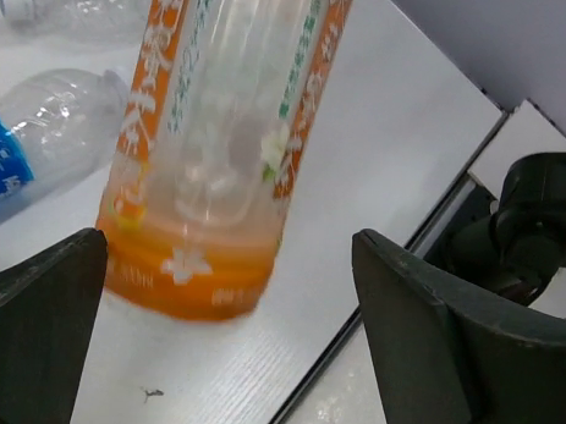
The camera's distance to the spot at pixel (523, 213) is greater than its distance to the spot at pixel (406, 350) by 255 millimeters.
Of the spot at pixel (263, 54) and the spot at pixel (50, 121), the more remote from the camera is the spot at pixel (50, 121).
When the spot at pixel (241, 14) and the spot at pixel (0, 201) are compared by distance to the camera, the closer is the spot at pixel (241, 14).
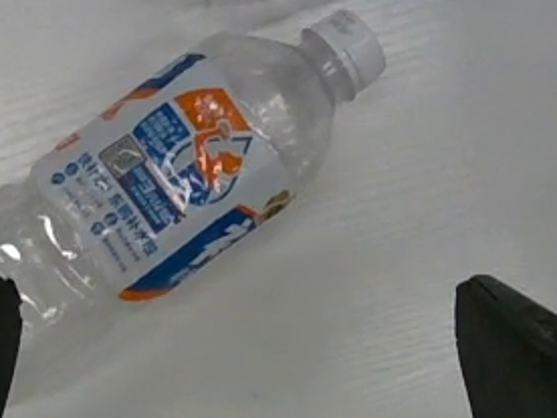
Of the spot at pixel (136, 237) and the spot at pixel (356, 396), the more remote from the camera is the spot at pixel (356, 396).
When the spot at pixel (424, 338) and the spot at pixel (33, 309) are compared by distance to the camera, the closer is the spot at pixel (33, 309).
